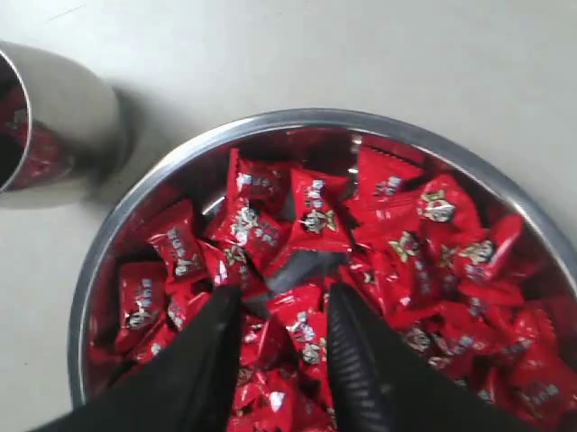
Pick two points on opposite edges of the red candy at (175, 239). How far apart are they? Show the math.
True span ≈ 3.8 cm
Edges: (164, 211), (192, 282)
Span in the image = sqrt((192 - 164)^2 + (282 - 211)^2) = 76 px
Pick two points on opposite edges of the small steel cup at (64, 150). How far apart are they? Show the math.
True span ≈ 6.5 cm
Edges: (64, 58), (64, 202)
Span in the image = 202 - 58 = 144 px
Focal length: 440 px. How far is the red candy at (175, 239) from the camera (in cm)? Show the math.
Depth = focal length * true span / span in the image = 440 * 3.8 / 76 = 22.0 cm
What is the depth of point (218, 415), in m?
0.087
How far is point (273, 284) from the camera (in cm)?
21.9
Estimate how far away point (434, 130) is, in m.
0.206
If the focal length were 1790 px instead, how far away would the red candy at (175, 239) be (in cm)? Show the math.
Depth = focal length * true span / span in the image = 1790 * 3.8 / 76 = 89.5 cm
